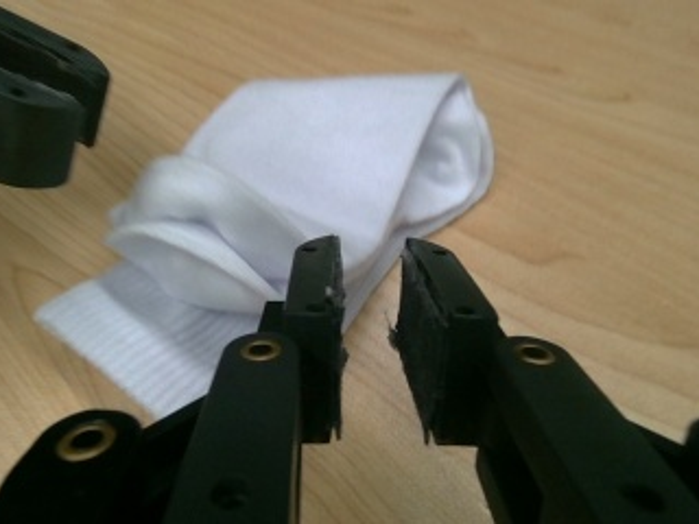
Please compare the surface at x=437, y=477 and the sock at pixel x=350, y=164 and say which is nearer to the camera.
the surface at x=437, y=477

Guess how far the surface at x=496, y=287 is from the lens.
16.2 centimeters

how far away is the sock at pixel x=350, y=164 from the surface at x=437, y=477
9.9 centimeters

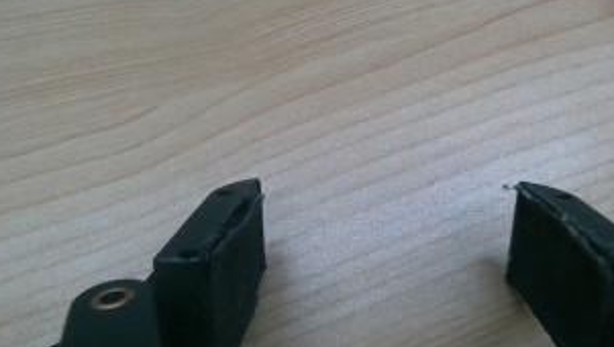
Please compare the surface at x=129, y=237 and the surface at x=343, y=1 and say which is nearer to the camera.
the surface at x=129, y=237

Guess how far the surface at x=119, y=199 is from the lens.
12.2 centimeters

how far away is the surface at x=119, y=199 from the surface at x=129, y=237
1.2 centimeters

